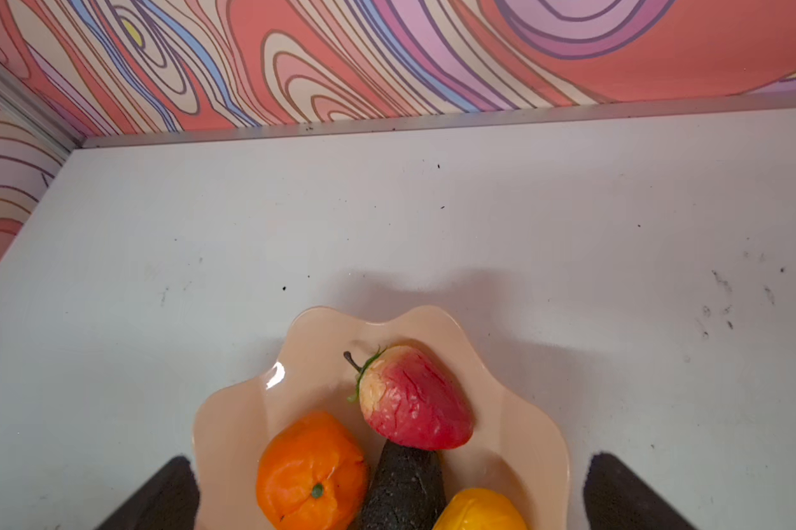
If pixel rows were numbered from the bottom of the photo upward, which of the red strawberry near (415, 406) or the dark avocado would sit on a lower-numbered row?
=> the dark avocado
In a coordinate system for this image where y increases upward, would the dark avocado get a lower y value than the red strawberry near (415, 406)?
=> yes
